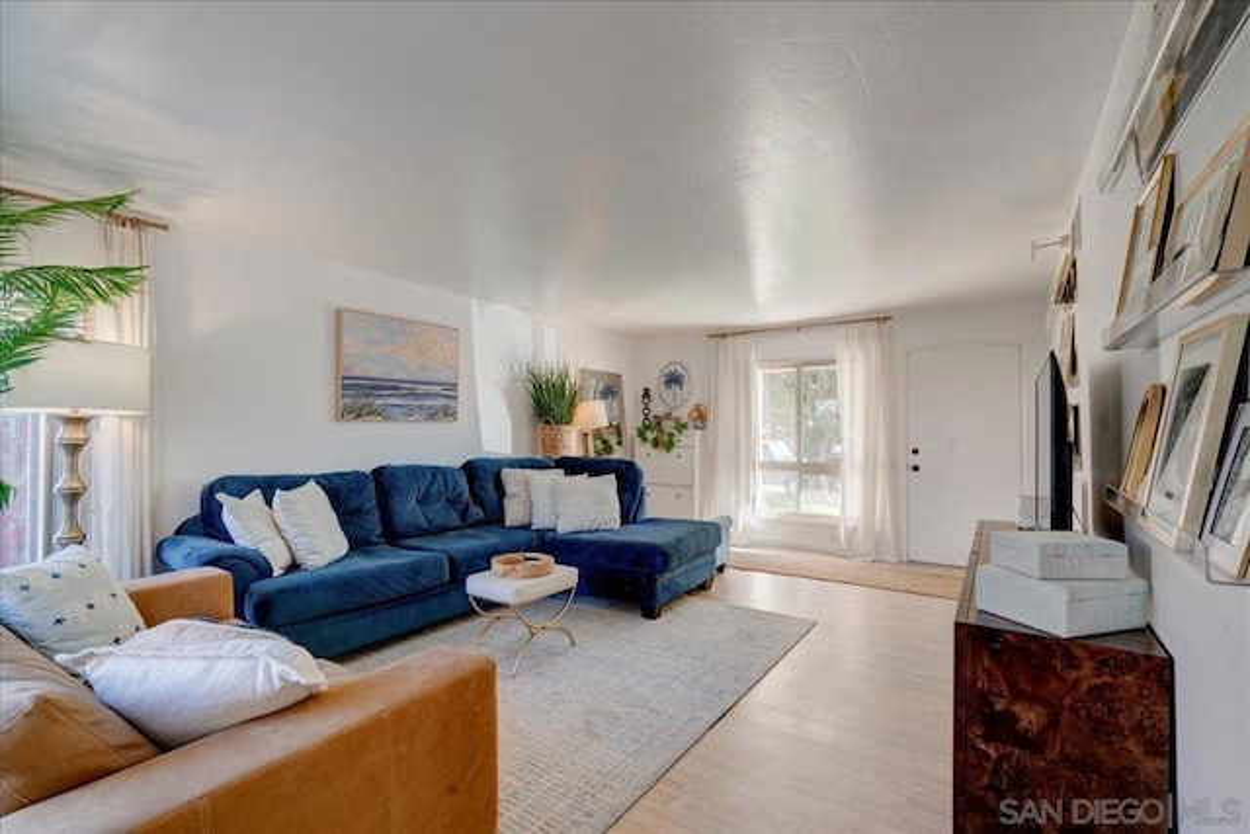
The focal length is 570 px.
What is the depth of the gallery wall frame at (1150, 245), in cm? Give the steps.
Opposite edges: (1164, 156), (1130, 314)
True size ≈ 33.2 cm
Size in the image = √((1164 - 1130)² + (314 - 156)²) = 162 px
Depth = focal length · true size / size in the image = 570 · 33.2 / 162 = 116.8 cm
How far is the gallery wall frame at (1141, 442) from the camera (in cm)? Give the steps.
Opposite edges: (1155, 382), (1128, 501)
True size ≈ 25.5 cm
Size in the image = √((1155 - 1128)² + (501 - 382)²) = 122 px
Depth = focal length · true size / size in the image = 570 · 25.5 / 122 = 119.1 cm
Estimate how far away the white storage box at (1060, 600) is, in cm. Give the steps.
Opposite edges: (974, 596), (1148, 610)
True size ≈ 37.7 cm
Size in the image = √((1148 - 974)² + (610 - 596)²) = 175 px
Depth = focal length · true size / size in the image = 570 · 37.7 / 175 = 122.8 cm
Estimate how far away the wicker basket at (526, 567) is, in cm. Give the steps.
Opposite edges: (490, 565), (556, 565)
True size ≈ 34.3 cm
Size in the image = 556 - 490 = 66 px
Depth = focal length · true size / size in the image = 570 · 34.3 / 66 = 296.2 cm
